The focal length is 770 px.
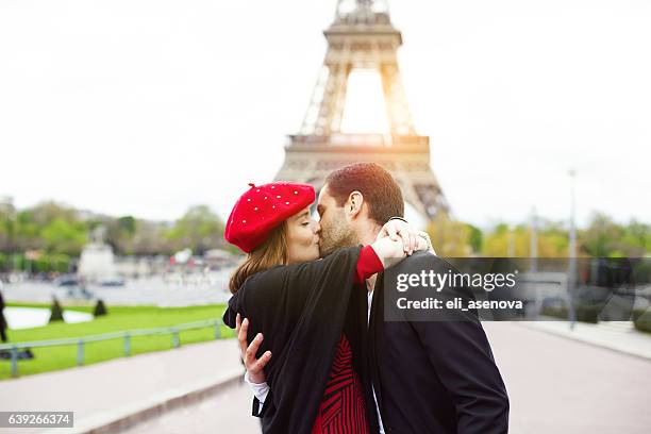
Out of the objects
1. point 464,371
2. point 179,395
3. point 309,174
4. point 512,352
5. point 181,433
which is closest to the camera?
point 464,371

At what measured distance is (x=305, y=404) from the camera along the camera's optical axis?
228cm

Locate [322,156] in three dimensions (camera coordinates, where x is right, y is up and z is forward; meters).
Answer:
(-0.13, 2.98, 38.34)

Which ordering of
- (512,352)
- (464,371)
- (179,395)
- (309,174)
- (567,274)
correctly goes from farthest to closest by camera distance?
1. (309,174)
2. (512,352)
3. (179,395)
4. (567,274)
5. (464,371)

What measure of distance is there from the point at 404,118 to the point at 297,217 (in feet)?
125

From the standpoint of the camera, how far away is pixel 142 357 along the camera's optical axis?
44.7ft

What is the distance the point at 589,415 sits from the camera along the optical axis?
335 inches

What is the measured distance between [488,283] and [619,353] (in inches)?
589

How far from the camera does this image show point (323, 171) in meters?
38.0

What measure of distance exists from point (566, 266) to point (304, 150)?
35404mm

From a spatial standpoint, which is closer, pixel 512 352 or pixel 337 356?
pixel 337 356

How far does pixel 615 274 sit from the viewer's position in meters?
3.67

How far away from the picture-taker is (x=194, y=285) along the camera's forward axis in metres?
9.94

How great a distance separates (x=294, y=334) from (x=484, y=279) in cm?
63

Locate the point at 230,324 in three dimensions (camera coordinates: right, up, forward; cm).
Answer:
(-32, -36, 258)

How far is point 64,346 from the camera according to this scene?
14.4 metres

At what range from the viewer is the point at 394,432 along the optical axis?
2.26m

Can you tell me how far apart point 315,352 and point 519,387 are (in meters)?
8.77

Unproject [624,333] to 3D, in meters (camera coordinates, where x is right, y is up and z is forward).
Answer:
(8.12, -3.16, 20.95)

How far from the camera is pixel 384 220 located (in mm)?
2529

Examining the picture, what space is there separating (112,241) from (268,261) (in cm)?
7450

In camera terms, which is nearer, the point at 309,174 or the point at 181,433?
the point at 181,433

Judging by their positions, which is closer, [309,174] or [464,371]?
[464,371]
